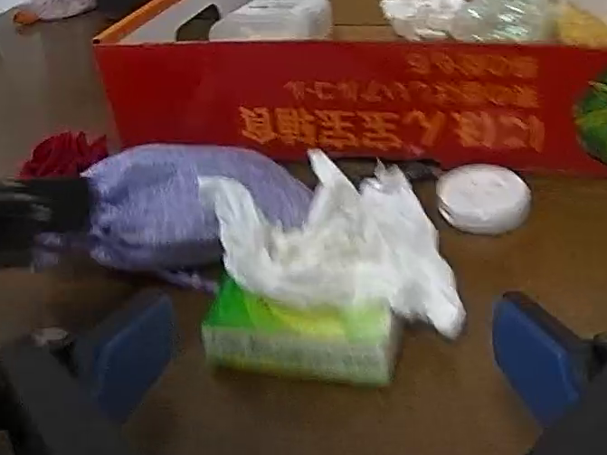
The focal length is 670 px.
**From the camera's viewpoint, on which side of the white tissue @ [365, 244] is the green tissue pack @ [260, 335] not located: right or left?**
right

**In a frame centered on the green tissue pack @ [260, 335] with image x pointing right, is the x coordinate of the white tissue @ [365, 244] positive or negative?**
positive

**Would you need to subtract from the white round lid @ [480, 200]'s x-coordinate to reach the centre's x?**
yes

